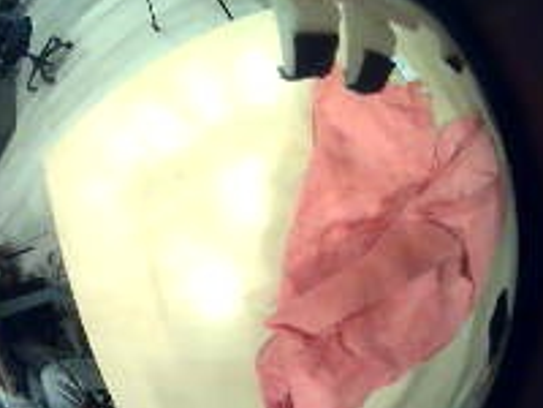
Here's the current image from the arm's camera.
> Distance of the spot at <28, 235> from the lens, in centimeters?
87.1
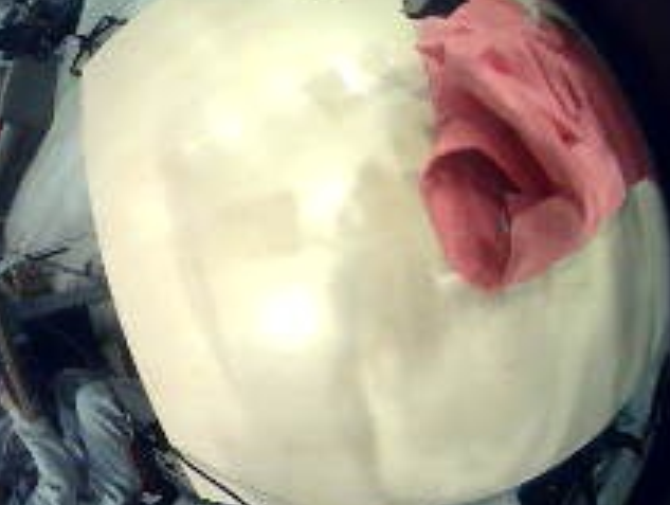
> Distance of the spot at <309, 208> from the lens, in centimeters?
18.3
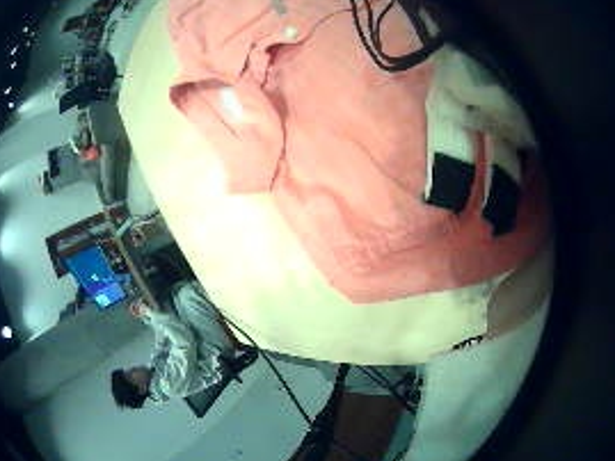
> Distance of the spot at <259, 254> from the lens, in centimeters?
20.4
